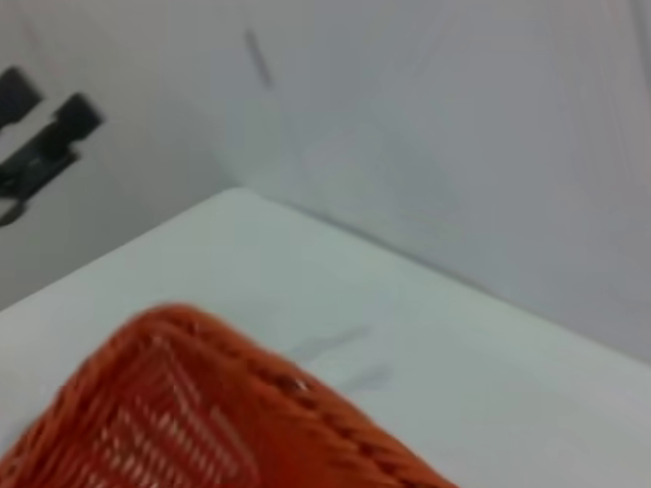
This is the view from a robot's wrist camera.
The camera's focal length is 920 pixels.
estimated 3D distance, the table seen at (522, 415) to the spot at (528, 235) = 10.6cm
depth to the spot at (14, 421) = 73.8cm
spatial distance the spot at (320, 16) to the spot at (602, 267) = 25.9cm
